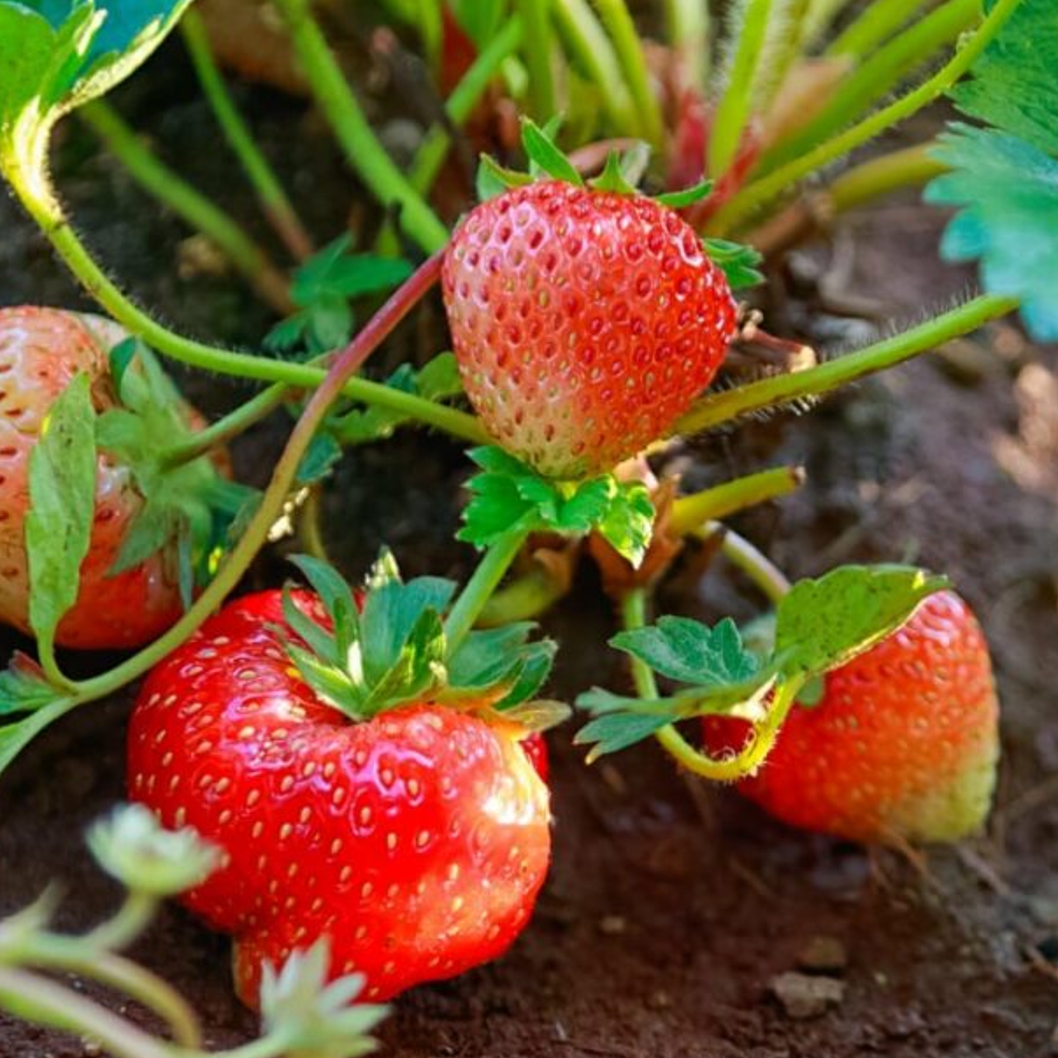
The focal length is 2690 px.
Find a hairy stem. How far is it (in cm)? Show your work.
Location: (276, 485)
Endpoints: (86, 700), (437, 255)
Apparent size = √((437 − 86)² + (700 − 255)²) = 567 px
Physical size ≈ 6.0 cm
Distance = focal length × physical size ÷ apparent size = 2690 × 6.0 ÷ 567 = 28.5 cm
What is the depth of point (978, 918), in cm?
31.9
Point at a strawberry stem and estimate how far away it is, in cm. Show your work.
Location: (204, 351)
Endpoints: (2, 176), (485, 441)
Apparent size = √((485 − 2)² + (441 − 176)²) = 551 px
Physical size ≈ 5.9 cm
Distance = focal length × physical size ÷ apparent size = 2690 × 5.9 ÷ 551 = 28.8 cm
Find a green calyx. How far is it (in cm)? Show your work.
Location: (611, 183)
Endpoints: (485, 157), (762, 255)
Apparent size = √((762 − 485)² + (255 − 157)²) = 294 px
Physical size ≈ 3.1 cm
Distance = focal length × physical size ÷ apparent size = 2690 × 3.1 ÷ 294 = 28.4 cm
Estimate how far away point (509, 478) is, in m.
0.28
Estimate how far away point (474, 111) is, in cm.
34.2
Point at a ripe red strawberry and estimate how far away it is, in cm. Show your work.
Location: (344, 788)
Endpoints: (190, 641), (513, 939)
Apparent size = √((513 − 190)² + (939 − 641)²) = 439 px
Physical size ≈ 4.4 cm
Distance = focal length × physical size ÷ apparent size = 2690 × 4.4 ÷ 439 = 27.0 cm
